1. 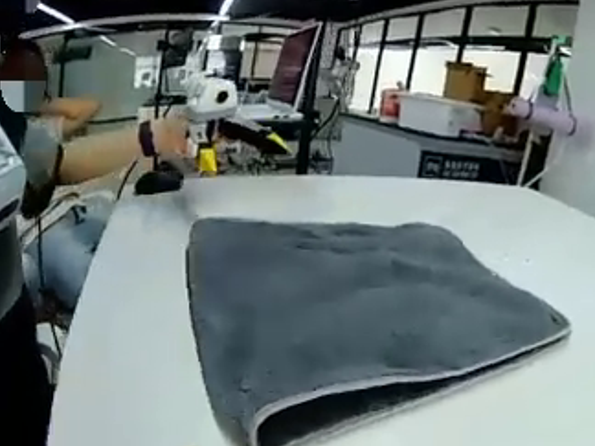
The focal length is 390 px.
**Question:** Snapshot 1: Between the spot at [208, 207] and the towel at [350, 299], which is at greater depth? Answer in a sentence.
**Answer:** The spot at [208, 207] is farther.

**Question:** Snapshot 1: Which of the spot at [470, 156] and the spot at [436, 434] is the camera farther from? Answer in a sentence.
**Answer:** The spot at [470, 156] is further away.

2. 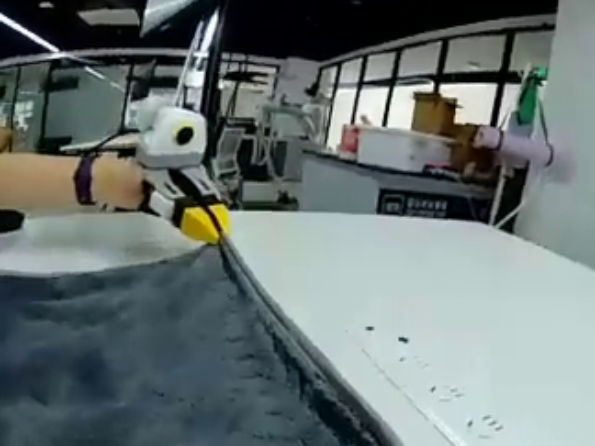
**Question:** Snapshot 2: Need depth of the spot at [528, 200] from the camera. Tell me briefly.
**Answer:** Looks like 91.7 inches.

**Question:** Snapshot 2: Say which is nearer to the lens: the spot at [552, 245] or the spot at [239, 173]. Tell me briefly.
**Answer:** The spot at [552, 245].

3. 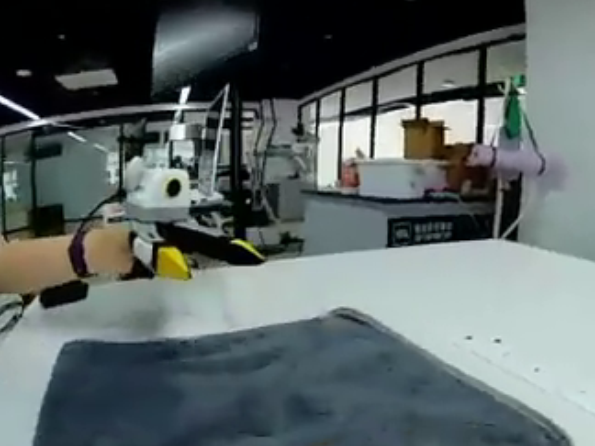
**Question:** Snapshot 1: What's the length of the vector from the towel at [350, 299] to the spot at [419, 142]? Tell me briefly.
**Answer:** Best guess: 83.4 inches.

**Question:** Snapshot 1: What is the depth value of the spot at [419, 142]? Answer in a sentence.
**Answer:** The depth is 89.6 inches.

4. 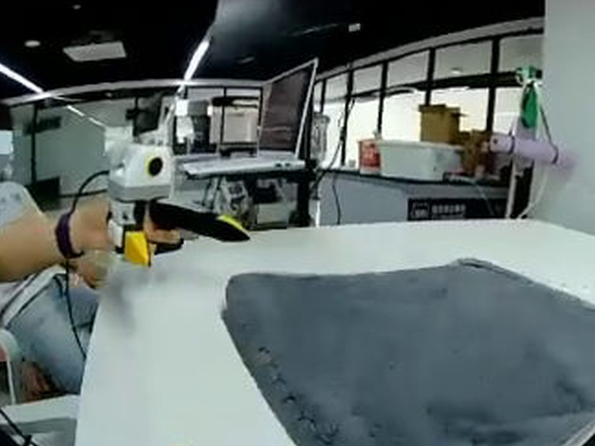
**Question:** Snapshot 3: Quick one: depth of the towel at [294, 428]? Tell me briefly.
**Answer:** About 9.1 inches from the camera.

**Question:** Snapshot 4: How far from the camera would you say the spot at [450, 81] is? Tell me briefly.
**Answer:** Depth: 163.0 inches.

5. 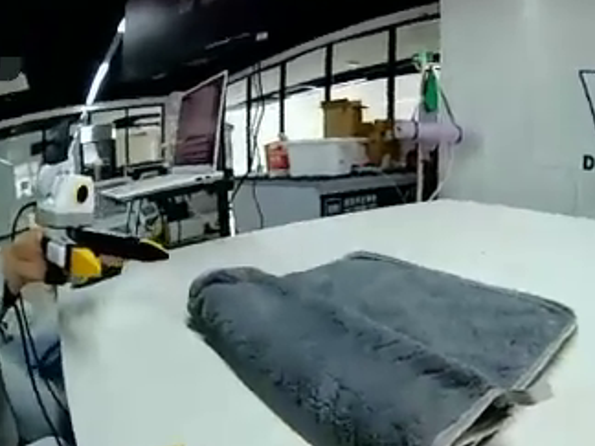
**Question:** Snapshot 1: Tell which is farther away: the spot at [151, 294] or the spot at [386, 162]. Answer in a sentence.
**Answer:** That's the spot at [386, 162].

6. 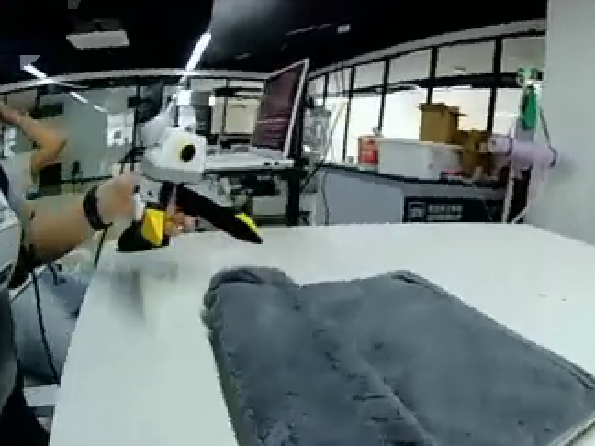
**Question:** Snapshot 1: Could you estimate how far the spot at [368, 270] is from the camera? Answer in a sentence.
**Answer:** I'd say 16.3 inches.

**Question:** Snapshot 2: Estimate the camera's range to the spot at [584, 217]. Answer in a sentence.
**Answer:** It's roughly 76.7 inches from the lens.

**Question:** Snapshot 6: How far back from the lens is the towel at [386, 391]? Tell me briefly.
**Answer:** 8.8 inches, roughly.

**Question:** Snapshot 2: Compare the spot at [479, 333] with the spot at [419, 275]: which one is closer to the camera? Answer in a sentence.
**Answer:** It looks like the spot at [479, 333] is nearer.

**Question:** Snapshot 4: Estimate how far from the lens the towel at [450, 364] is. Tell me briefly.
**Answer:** Roughly 9.5 inches from the viewpoint.

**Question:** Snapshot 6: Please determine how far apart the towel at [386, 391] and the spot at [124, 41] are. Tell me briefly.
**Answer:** roughly 247.1 inches

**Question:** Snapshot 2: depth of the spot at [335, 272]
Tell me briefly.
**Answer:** Roughly 19.0 inches from the viewpoint.

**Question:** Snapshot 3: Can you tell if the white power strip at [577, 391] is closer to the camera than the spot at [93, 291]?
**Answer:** yep

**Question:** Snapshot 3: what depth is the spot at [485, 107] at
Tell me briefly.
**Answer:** Maybe 138.2 inches.

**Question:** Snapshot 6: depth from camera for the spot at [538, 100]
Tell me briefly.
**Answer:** About 87.5 inches.

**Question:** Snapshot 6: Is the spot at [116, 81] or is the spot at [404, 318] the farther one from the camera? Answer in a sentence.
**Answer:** The spot at [116, 81] sits farther back.

